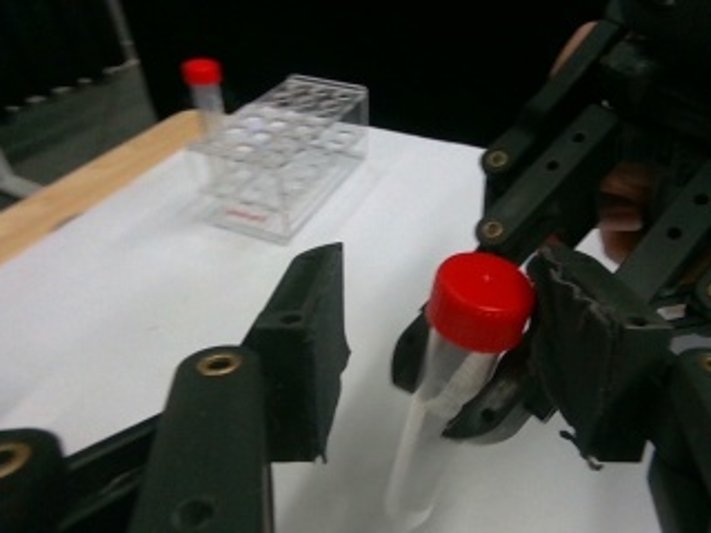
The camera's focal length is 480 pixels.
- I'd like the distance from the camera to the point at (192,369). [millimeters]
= 70
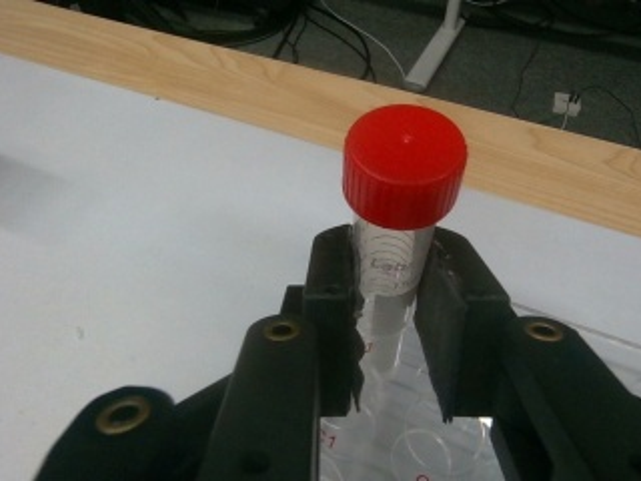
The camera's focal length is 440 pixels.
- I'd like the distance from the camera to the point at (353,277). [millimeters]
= 86
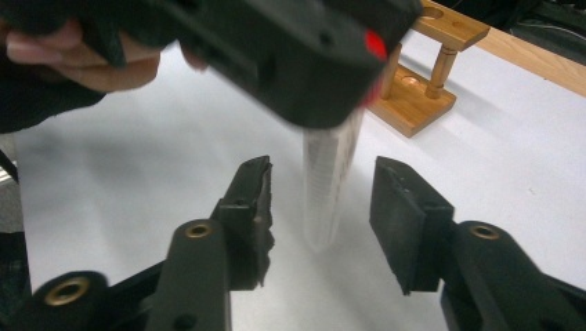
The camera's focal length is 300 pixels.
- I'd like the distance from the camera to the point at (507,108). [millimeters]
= 301
